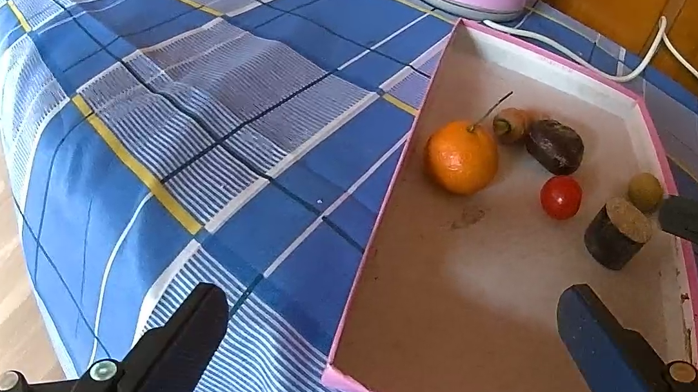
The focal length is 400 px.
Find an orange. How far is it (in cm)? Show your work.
Location: (460, 151)
Opposite edges: (461, 120), (461, 194)
Size in pixels = 194 - 120 = 74 px
Physical size: about 3.8 cm
Depth = focal length * physical size / size in pixels = 400 * 3.8 / 74 = 20.5 cm
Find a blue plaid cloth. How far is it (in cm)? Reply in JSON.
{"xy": [202, 102], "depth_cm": 22.4}
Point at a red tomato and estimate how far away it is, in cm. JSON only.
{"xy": [561, 195], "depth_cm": 20.4}
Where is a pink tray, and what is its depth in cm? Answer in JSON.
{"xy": [446, 332], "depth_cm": 15.9}
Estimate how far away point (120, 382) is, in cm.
5.7
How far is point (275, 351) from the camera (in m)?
0.143
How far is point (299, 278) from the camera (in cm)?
16.3
